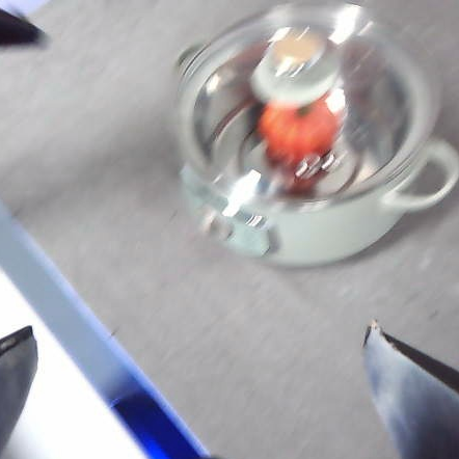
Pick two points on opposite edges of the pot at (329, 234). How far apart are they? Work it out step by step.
Real size ≈ 24.0 cm
Edge pixels: (183, 183), (429, 84)
Apparent size = √((429 - 183)² + (183 - 84)²) = 265 px
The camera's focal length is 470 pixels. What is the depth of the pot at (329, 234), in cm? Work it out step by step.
Distance = focal length · real size / apparent size = 470 · 24.0 / 265 = 42.6 cm
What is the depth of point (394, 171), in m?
0.390
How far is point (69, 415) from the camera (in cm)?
48.5
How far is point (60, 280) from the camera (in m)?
0.559
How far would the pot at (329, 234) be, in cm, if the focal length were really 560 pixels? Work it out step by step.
Distance = focal length · real size / apparent size = 560 · 24.0 / 265 = 50.7 cm
